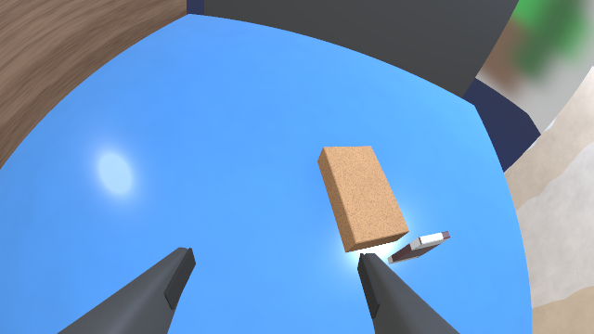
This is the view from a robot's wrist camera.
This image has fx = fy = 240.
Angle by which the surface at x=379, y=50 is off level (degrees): 90°
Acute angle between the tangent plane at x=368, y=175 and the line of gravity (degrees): 90°
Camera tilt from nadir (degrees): 40°
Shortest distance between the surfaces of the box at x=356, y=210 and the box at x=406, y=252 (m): 0.014 meters
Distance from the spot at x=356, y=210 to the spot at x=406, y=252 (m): 0.056 meters
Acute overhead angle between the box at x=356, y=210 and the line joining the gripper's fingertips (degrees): 78°
